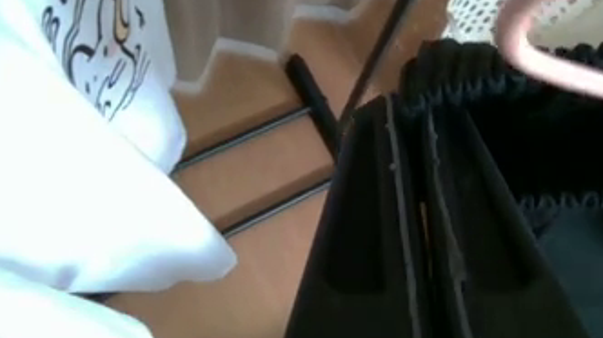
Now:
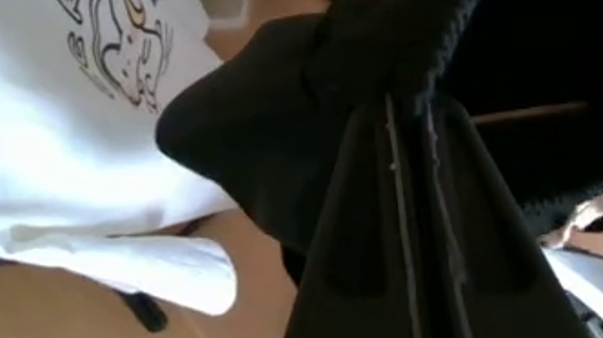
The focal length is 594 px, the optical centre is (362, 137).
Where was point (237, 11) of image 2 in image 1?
[196, 78]
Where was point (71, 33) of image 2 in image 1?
[50, 8]
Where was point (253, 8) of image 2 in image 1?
[212, 79]
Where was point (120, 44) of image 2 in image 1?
[94, 51]
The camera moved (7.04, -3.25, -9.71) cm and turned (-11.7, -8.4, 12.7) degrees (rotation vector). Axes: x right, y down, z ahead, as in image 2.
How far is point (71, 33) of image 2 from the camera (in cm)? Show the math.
Match in image 1: (50, 8)
Lens distortion: small
Corrected for the turn = (50, 8) rotated by (11.7, 8.4, -12.7) degrees = (107, -49)
Parallax in y = -49 - 33 = -82 px
Pixels from centre = -49 - 137 = -186 px
Depth = (focal length * move down - pixels from centre * move ahead) / parallax = (594 * (-3.25) - (-186) * (-9.71)) / (-82) = (-1930.5 - 1806.06) / (-82) = -3736.56 / (-82) = 45.6 cm
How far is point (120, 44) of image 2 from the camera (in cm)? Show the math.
Match in image 1: (94, 51)
Lens distortion: small
Corrected for the turn = (94, 51) rotated by (11.7, 8.4, -12.7) degrees = (159, -17)
Parallax in y = -17 - 44 = -61 px
Pixels from centre = -17 - 137 = -154 px
Depth = (focal length * move down - pixels from centre * move ahead) / parallax = (594 * (-3.25) - (-154) * (-9.71)) / (-61) = (-1930.5 - 1495.34) / (-61) = -3425.84 / (-61) = 56.2 cm
